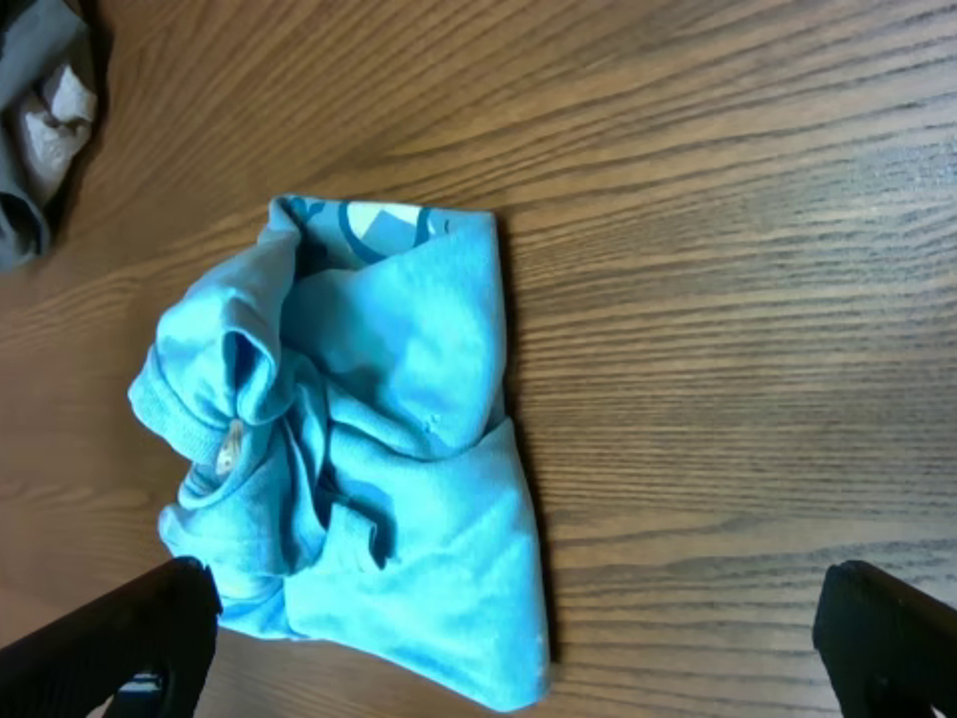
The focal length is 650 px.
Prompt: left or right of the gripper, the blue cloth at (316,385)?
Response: Left.

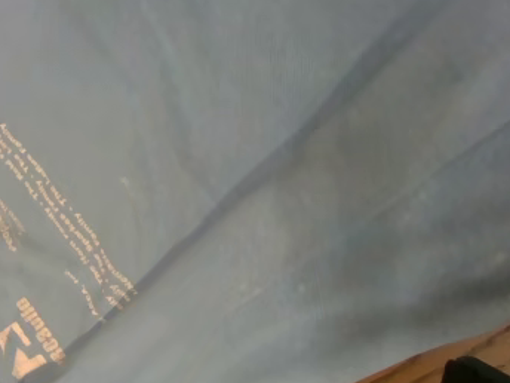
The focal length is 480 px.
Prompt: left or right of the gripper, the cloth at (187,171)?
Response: Left.

